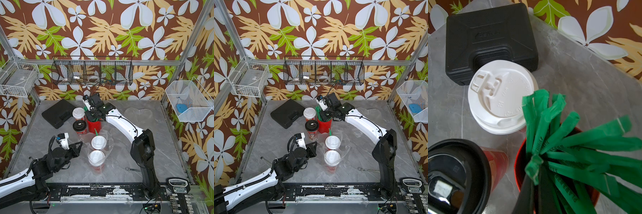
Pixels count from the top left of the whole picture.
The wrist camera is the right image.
pixel (593, 9)-the green straw located at (533, 166) closer to camera: green straw located at (533, 166)
z offset pixel (640, 41) from pixel (616, 127) (centimetres): 20.1
pixel (523, 203) camera depth (centimetres): 6.4
